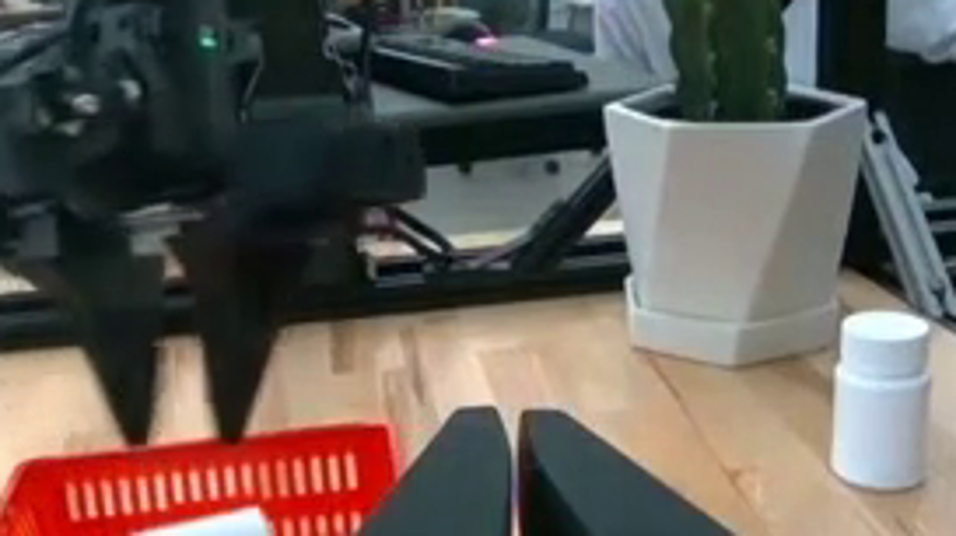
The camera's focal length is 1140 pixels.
From the camera, how far is the white bottle at <884, 338>?
A: 47.9 centimeters
B: 77.9 centimeters
Answer:
A
Give me the width of the white bottle at <884, 338>, please.
A: 2.1 centimeters
B: 3.7 centimeters
Answer:
B
How long is the white bottle at <884, 338>, measured along its longest visible side?
A: 7.5 centimeters
B: 4.1 centimeters
Answer:
A
